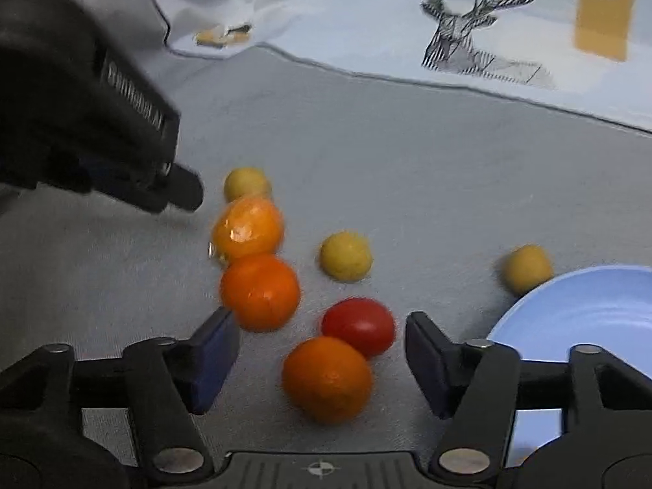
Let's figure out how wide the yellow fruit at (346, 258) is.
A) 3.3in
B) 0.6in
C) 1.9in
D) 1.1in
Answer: D)
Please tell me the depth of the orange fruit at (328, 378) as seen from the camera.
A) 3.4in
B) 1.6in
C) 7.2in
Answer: C)
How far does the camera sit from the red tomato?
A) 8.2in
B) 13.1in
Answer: A)
